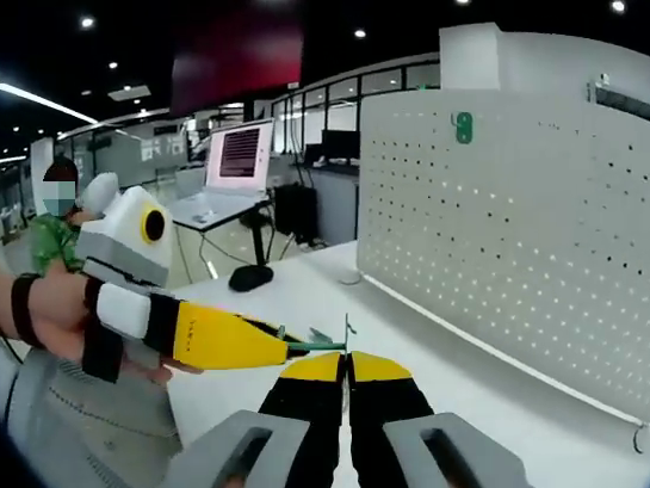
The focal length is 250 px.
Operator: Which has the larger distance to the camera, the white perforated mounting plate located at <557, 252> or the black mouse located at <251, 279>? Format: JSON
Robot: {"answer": "black mouse"}
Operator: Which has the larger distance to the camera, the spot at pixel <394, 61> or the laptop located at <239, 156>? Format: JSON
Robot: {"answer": "spot at pixel <394, 61>"}
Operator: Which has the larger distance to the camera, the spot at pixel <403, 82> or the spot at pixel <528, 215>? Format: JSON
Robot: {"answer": "spot at pixel <403, 82>"}
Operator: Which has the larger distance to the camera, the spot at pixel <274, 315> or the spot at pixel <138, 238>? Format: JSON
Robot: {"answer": "spot at pixel <274, 315>"}
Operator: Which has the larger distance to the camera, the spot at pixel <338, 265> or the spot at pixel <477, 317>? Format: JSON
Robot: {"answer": "spot at pixel <338, 265>"}
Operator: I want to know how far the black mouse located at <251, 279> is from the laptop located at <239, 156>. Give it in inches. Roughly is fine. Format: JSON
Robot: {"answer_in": 18}
